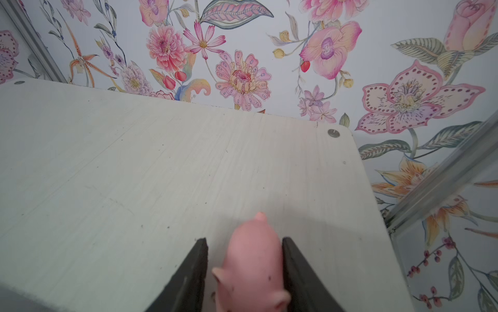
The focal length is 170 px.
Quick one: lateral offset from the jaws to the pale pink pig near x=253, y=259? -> 0.6 centimetres to the right.
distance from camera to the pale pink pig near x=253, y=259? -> 7.6 centimetres.
